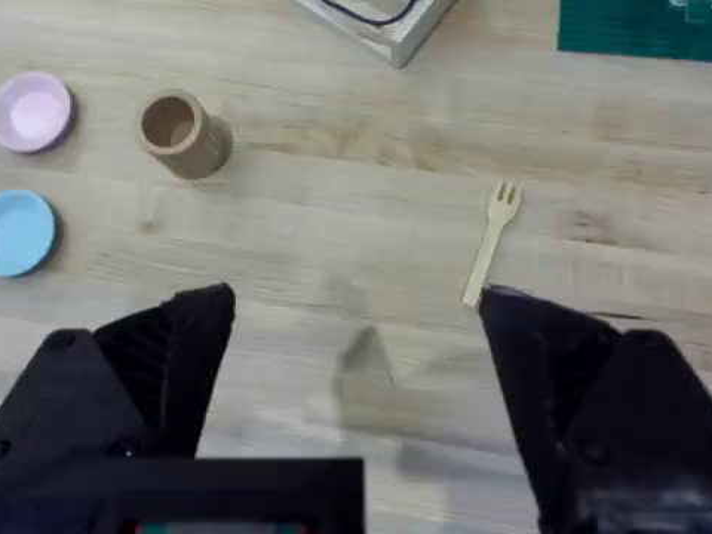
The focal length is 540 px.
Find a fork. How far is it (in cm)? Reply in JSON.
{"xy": [493, 236], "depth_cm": 45.6}
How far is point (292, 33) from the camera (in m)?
0.512
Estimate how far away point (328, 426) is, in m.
0.440
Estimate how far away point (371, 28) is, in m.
0.467
